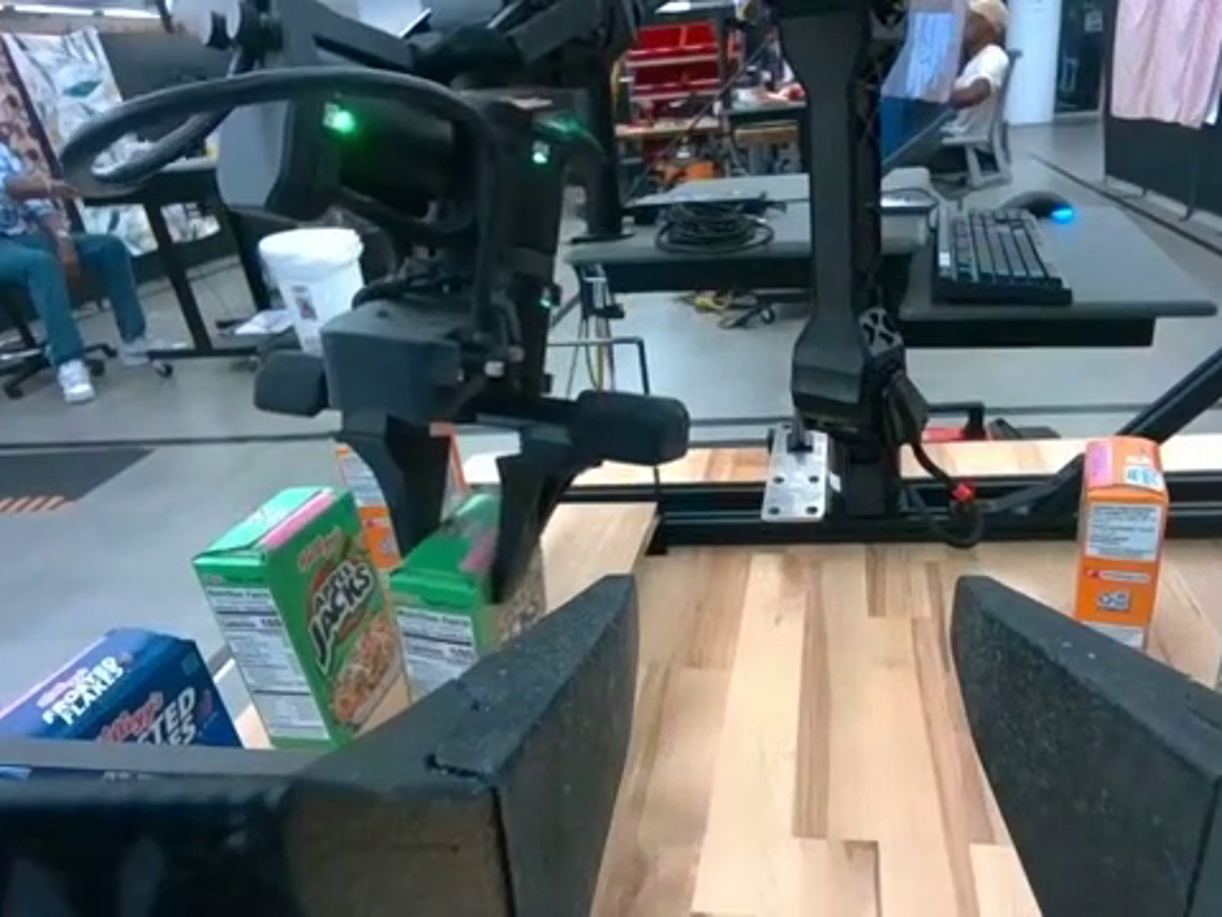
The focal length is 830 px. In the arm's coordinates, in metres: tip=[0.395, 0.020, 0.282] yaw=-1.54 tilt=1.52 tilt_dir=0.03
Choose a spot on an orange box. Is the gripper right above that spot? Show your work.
Orange box: at (1126, 492)
Spot straight below the gripper: below the image
Offset right in the image ≈ 0.202 m
Offset up in the image ≈ 0.322 m
Image right, in the arm's axes = (cos(yaw), sin(yaw)) = (cos(-1.54), sin(-1.54)) = (0.031, -1.000)
Image up, in the arm's axes = (-sin(yaw), cos(yaw)) = (1.000, 0.031)
Move = offset right · image right + offset up · image up = 0.202 · (0.031, -1.000) + 0.322 · (1.000, 0.031) = (0.328, -0.192) m
New position = tip + move = (0.395, 0.020) + (0.328, -0.192) = (0.723, -0.172) m
Length of the move = √(0.328² + (-0.192)²) = 0.380 m
Lined up (within 0.02 m)? 0.380 ≥ 0.02, so no
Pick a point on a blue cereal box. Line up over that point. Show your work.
Blue cereal box: at (131, 691)
Spot straight below the gripper: below the image
Offset right in the image ≈ -0.241 m
Offset up in the image ≈ 0.155 m
Image right, in the arm's axes = (cos(yaw), sin(yaw)) = (cos(-1.54), sin(-1.54)) = (0.031, -1.000)
Image up, in the arm's axes = (-sin(yaw), cos(yaw)) = (1.000, 0.031)
Move = offset right · image right + offset up · image up = -0.241 · (0.031, -1.000) + 0.155 · (1.000, 0.031) = (0.148, 0.246) m
New position = tip + move = (0.395, 0.020) + (0.148, 0.246) = (0.543, 0.266) m
Length of the move = √(0.148² + 0.246²) = 0.287 m
Already lined up (within 0.02 m)? 0.287 ≥ 0.02, so no
